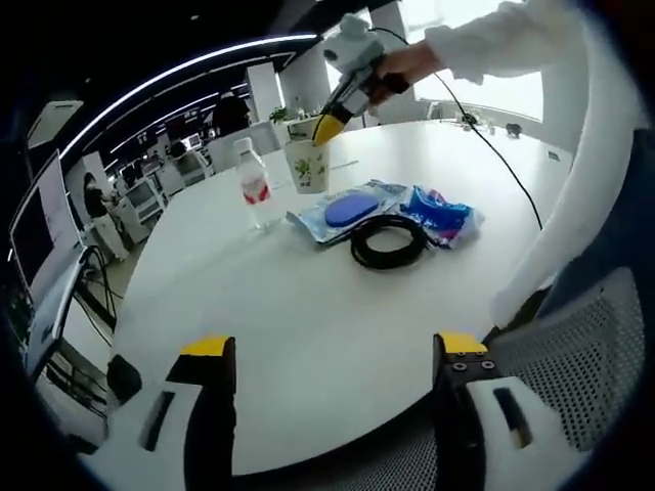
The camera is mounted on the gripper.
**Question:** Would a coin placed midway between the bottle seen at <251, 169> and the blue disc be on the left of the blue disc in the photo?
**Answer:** yes

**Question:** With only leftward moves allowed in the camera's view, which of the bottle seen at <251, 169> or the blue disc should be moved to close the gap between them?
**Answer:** the blue disc

